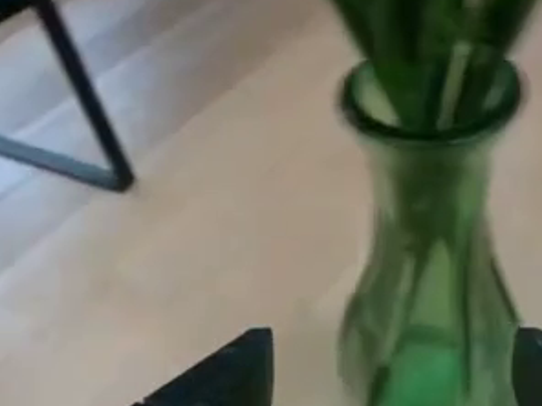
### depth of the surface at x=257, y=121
The surface at x=257, y=121 sits about 336 mm away.

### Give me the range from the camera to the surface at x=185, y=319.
Estimated at 246 mm.

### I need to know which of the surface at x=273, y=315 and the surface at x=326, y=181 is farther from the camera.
The surface at x=326, y=181 is deeper.

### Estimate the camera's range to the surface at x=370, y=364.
That's 170 mm.

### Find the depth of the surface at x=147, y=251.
Its depth is about 278 mm.

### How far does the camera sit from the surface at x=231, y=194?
Depth: 296 mm.

